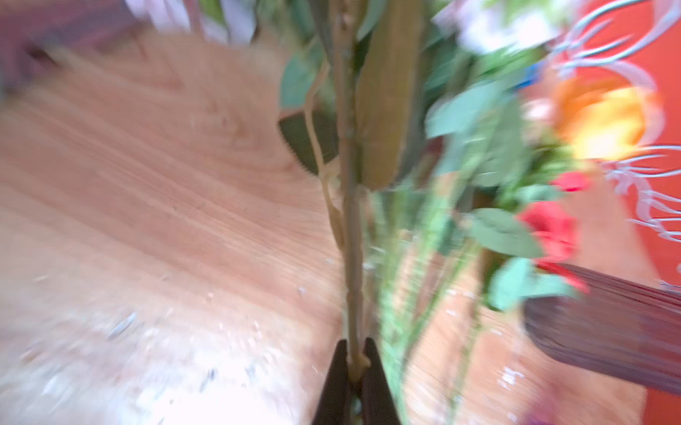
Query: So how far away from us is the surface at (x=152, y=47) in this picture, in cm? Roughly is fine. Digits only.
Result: 13
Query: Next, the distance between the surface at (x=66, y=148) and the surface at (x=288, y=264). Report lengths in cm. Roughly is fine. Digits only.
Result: 11
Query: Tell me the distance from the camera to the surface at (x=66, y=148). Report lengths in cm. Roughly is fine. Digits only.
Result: 12
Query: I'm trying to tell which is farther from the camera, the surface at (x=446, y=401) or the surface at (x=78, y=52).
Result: surface at (x=446, y=401)
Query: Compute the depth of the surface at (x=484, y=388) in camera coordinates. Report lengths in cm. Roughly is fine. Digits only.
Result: 26
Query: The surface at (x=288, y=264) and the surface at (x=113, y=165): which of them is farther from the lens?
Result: surface at (x=288, y=264)
